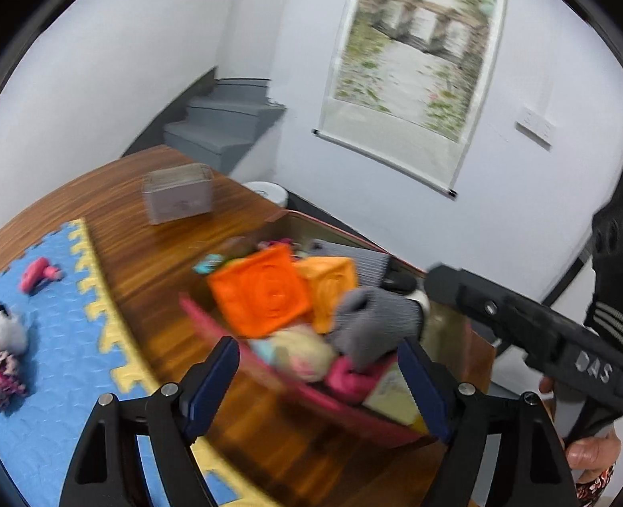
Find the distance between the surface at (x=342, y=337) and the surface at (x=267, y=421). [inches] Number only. 3.8
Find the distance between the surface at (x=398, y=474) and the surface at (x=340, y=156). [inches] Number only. 50.6
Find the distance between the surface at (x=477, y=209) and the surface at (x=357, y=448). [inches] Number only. 40.9
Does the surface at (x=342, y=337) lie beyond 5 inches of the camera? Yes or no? yes
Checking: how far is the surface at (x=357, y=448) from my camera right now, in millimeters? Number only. 159
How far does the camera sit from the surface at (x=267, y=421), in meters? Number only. 0.169
